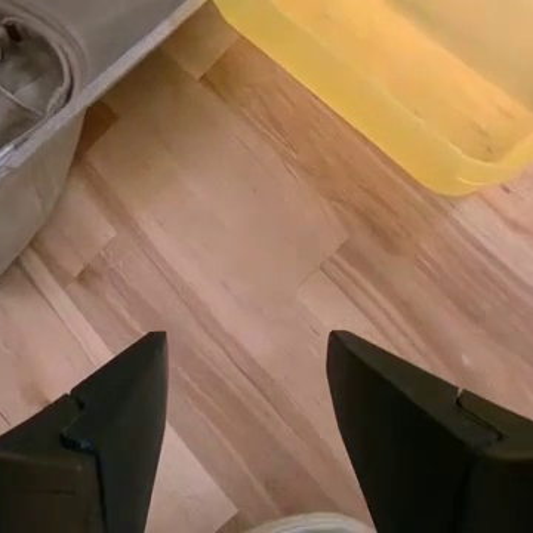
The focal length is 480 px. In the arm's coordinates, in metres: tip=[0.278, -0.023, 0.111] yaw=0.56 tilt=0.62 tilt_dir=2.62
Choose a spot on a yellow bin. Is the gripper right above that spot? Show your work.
Yellow bin: pixel (462, 80)
Where the gripper would land: (314, 352)
Error right in the picture ≈ 0.074 m
Error up in the picture ≈ 0.126 m
Picture right, in the arm's axes = (cos(yaw), sin(yaw)) = (cos(0.56), sin(0.56)) = (0.847, 0.531)
Picture up, in the arm's axes = (-sin(yaw), cos(yaw)) = (-0.531, 0.847)
Move = error right * picture right + error up * picture up = 0.074 * (0.847, 0.531) + 0.126 * (-0.531, 0.847) = (-0.004, 0.146) m
New position = tip + move = (0.278, -0.023) + (-0.004, 0.146) = (0.274, 0.123) m
Length of the move = sqrt((-0.004)^2 + 0.146^2) = 0.146 m
Lined up (within 0.02 m)? 0.146 >= 0.02, so no
